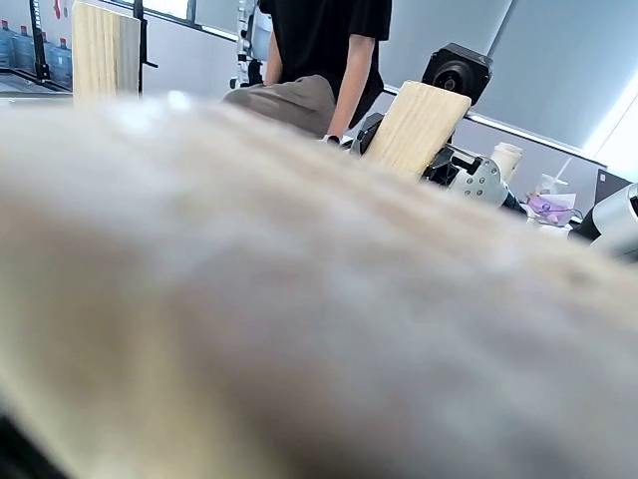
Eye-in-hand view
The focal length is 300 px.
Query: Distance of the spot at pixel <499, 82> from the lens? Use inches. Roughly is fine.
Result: Close to 83 in.
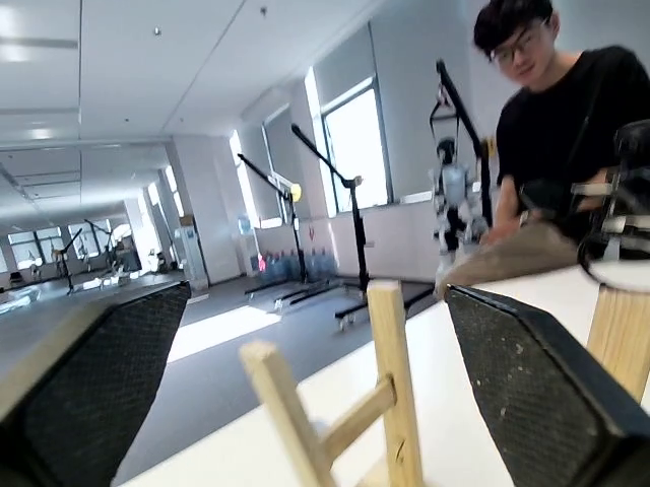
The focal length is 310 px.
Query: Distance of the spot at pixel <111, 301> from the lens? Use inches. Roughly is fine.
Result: Close to 3 in.
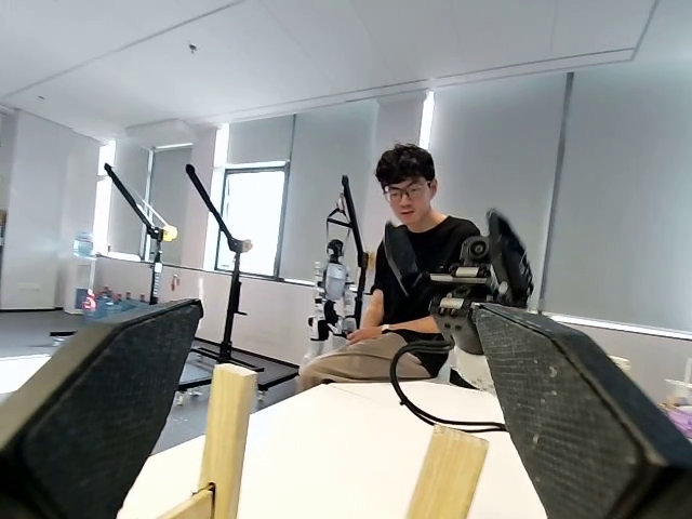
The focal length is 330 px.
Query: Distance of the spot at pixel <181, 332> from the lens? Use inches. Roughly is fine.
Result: Close to 3 in.
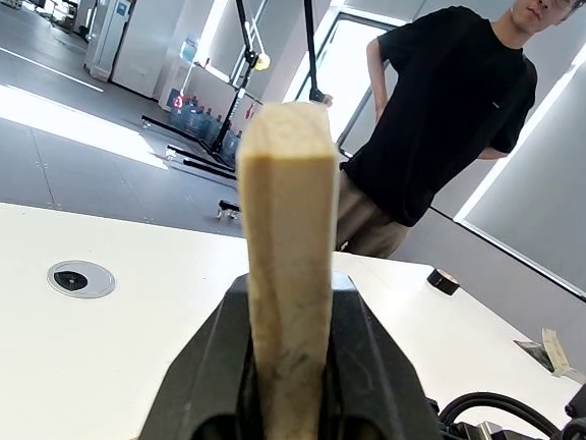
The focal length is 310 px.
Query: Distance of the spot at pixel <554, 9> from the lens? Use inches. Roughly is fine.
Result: Close to 38 in.
